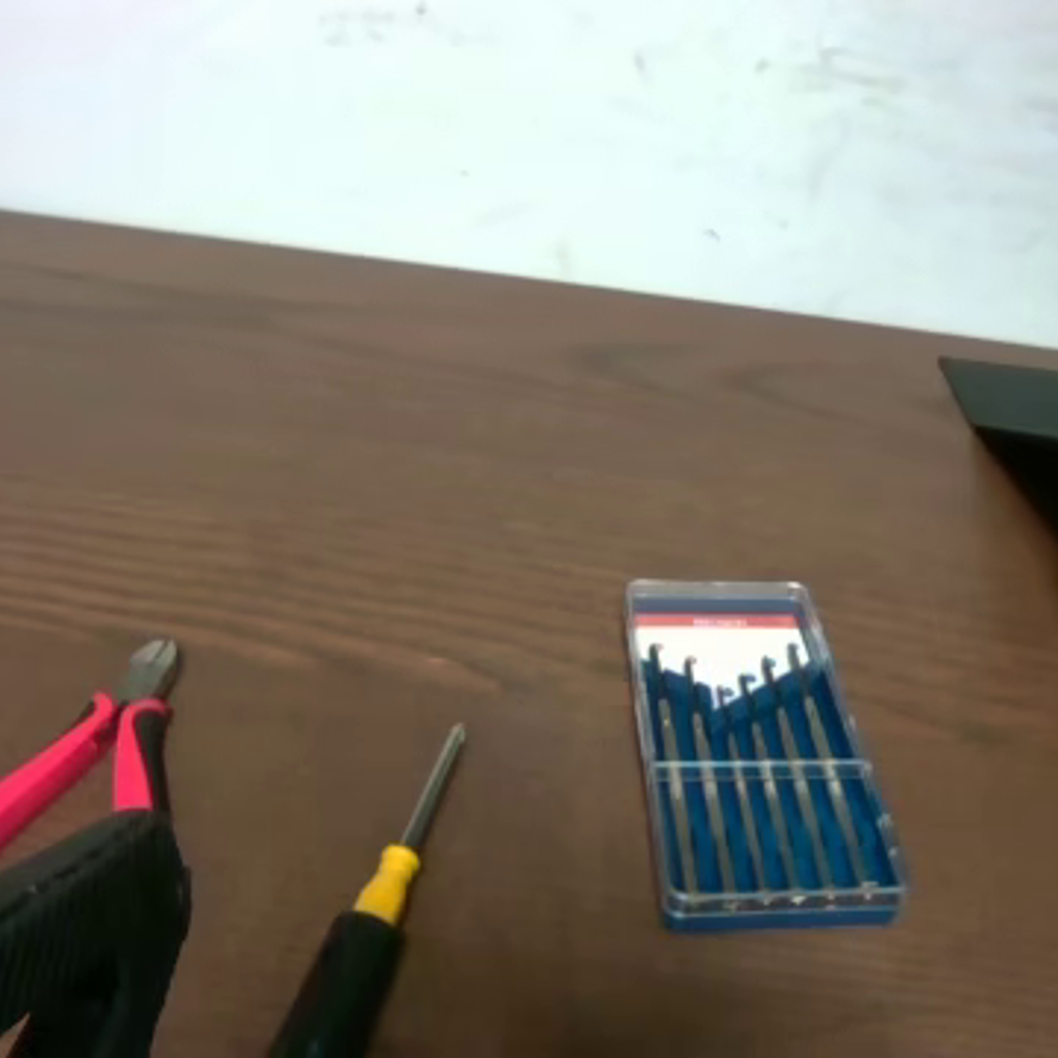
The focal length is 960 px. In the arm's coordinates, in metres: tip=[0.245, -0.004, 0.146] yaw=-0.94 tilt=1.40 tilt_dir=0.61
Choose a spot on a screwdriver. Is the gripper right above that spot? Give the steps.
Screwdriver: pixel (348, 974)
Where the gripper would land: below the picture
Offset right in the picture ~ -0.054 m
Offset up in the picture ~ 0.063 m
Picture right, in the arm's axes = (cos(yaw), sin(yaw)) = (cos(-0.94), sin(-0.94)) = (0.590, -0.808)
Picture up, in the arm's axes = (-sin(yaw), cos(yaw)) = (0.808, 0.590)
Move = offset right * picture right + offset up * picture up = -0.054 * (0.590, -0.808) + 0.063 * (0.808, 0.590) = (0.019, 0.081) m
Target = tip + move = (0.245, -0.004) + (0.019, 0.081) = (0.264, 0.077) m
Distance to move = sqrt(0.019**2 + 0.081**2) = 0.083 m
Lined up (within 0.02 m)? 0.083 >= 0.02, so no
